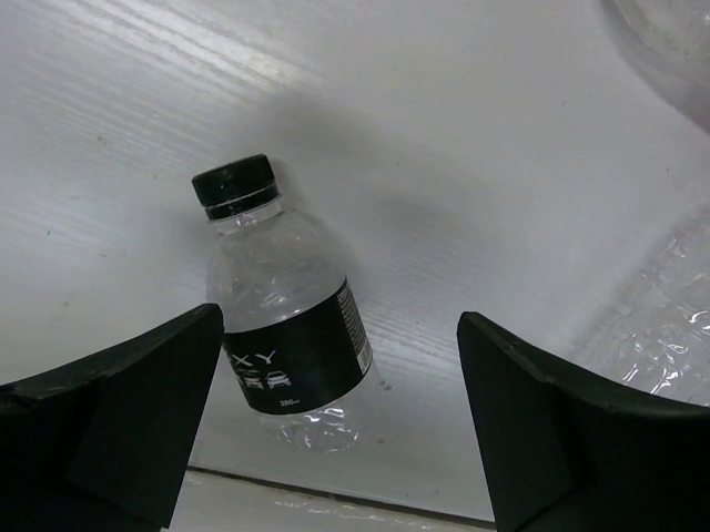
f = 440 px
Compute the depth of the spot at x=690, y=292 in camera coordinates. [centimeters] 27.1cm
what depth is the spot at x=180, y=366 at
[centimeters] 11.6cm
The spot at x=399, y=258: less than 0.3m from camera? yes
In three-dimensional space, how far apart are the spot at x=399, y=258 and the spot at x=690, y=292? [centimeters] 19.3cm
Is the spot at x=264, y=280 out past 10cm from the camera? yes
